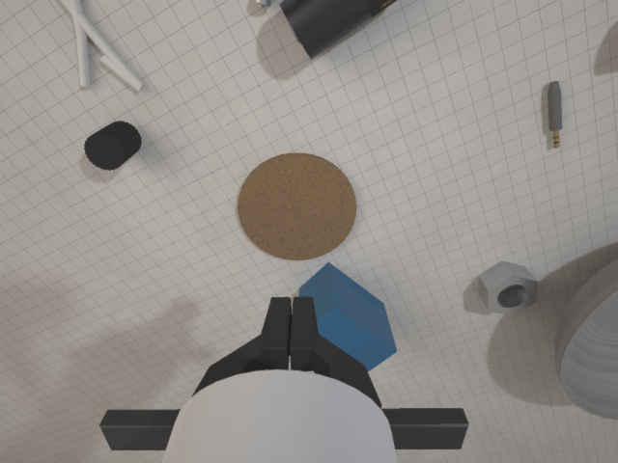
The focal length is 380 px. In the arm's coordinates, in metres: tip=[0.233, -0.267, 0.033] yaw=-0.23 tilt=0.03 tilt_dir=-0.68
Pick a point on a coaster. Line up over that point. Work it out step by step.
Coaster: at (296, 206)
Spot straight below the gripper: (296, 188)
Error right in the picture ≈ 0.000 m
Error up in the picture ≈ -0.015 m
Picture right, in the arm's axes = (cos(yaw), sin(yaw)) = (cos(-0.23), sin(-0.23)) = (0.974, -0.228)
Picture up, in the arm's axes = (-sin(yaw), cos(yaw)) = (0.228, 0.974)
Move = error right · picture right + error up · picture up = 0.000 · (0.974, -0.228) + (-0.015) · (0.228, 0.974) = (-0.003, -0.015) m
New position = tip + move = (0.233, -0.267) + (-0.003, -0.015) = (0.230, -0.282) m
Distance to move = √((-0.003)² + (-0.015)²) = 0.015 m
Lined up before the move (within 0.02 m)? 0.015 < 0.02, so yes
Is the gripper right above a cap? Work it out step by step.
Cap: at (112, 145)
Spot straight below the gripper: (296, 188)
Error right in the picture ≈ -0.109 m
Error up in the picture ≈ 0.042 m
Picture right, in the arm's axes = (cos(yaw), sin(yaw)) = (cos(-0.23), sin(-0.23)) = (0.974, -0.228)
Picture up, in the arm's axes = (-sin(yaw), cos(yaw)) = (0.228, 0.974)
Move = error right · picture right + error up · picture up = -0.109 · (0.974, -0.228) + 0.042 · (0.228, 0.974) = (-0.097, 0.066) m
New position = tip + move = (0.233, -0.267) + (-0.097, 0.066) = (0.136, -0.201) m
Distance to move = √((-0.097)² + 0.066²) = 0.117 m
Lined up (within 0.02 m)? 0.117 ≥ 0.02, so no
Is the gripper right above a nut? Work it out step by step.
Nut: at (511, 295)
Spot straight below the gripper: (296, 188)
Error right in the picture ≈ 0.181 m
Error up in the picture ≈ -0.101 m
Picture right, in the arm's axes = (cos(yaw), sin(yaw)) = (cos(-0.23), sin(-0.23)) = (0.974, -0.228)
Picture up, in the arm's axes = (-sin(yaw), cos(yaw)) = (0.228, 0.974)
Move = error right · picture right + error up · picture up = 0.181 · (0.974, -0.228) + (-0.101) · (0.228, 0.974) = (0.153, -0.140) m
New position = tip + move = (0.233, -0.267) + (0.153, -0.140) = (0.386, -0.407) m
Distance to move = √(0.153² + (-0.140)²) = 0.207 m
Lined up (within 0.02 m)? 0.207 ≥ 0.02, so no
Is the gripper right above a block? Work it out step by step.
Block: at (350, 316)
Spot straight below the gripper: (296, 188)
Error right in the picture ≈ 0.037 m
Error up in the picture ≈ -0.080 m
Picture right, in the arm's axes = (cos(yaw), sin(yaw)) = (cos(-0.23), sin(-0.23)) = (0.974, -0.228)
Picture up, in the arm's axes = (-sin(yaw), cos(yaw)) = (0.228, 0.974)
Move = error right · picture right + error up · picture up = 0.037 · (0.974, -0.228) + (-0.080) · (0.228, 0.974) = (0.018, -0.086) m
New position = tip + move = (0.233, -0.267) + (0.018, -0.086) = (0.251, -0.353) m
Distance to move = √(0.018² + (-0.086)²) = 0.088 m
Lined up (within 0.02 m)? 0.088 ≥ 0.02, so no
